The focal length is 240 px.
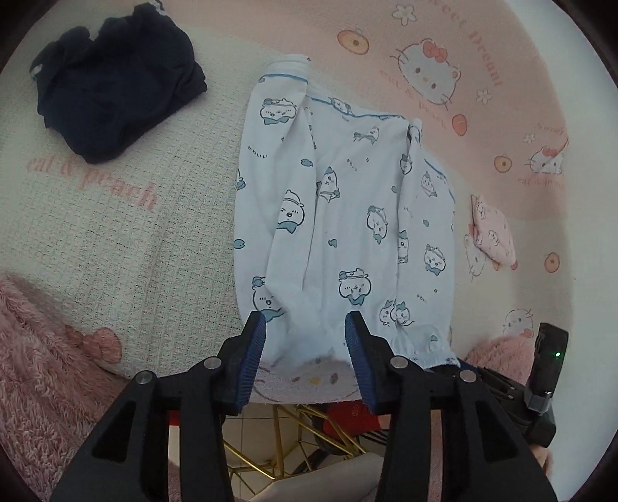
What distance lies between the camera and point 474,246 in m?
0.394

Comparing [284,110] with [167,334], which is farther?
[284,110]

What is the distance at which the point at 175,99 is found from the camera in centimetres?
16.3

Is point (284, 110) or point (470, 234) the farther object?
point (470, 234)

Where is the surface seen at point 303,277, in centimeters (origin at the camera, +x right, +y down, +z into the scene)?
(-0.1, 1.6, 18.4)

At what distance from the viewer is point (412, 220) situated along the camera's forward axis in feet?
0.835

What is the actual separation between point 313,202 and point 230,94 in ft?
0.490

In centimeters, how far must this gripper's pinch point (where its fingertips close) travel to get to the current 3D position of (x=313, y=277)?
6.5

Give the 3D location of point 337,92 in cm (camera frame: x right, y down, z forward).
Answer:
(4.7, -23.2, 27.7)

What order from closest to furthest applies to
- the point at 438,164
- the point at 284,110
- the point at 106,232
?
the point at 106,232, the point at 284,110, the point at 438,164

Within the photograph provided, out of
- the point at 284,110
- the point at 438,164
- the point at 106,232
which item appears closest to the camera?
the point at 106,232

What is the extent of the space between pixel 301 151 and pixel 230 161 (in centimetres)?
6.6

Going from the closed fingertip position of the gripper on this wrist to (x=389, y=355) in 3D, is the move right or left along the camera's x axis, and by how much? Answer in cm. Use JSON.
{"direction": "right", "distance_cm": 3.2}

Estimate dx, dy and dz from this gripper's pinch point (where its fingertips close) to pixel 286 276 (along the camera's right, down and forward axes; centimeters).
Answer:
(-1.3, -2.0, 4.5)

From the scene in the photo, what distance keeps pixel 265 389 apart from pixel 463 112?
686mm

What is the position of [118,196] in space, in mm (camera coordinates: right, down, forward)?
(-144, -47, 139)

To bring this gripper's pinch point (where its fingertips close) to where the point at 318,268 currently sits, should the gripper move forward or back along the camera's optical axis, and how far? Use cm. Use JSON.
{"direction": "forward", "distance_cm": 6.6}

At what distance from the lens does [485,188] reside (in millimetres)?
496

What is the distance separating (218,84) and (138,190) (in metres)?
0.146

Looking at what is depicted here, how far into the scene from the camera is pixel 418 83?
0.384 meters

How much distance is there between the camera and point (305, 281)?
0.617 ft

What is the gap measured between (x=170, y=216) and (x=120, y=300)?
0.241 feet

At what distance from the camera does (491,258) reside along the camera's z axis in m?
0.423

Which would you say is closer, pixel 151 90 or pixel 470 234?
pixel 151 90

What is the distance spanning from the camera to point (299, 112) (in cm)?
21.6

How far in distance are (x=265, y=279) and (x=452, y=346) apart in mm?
320

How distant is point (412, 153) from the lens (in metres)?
0.253
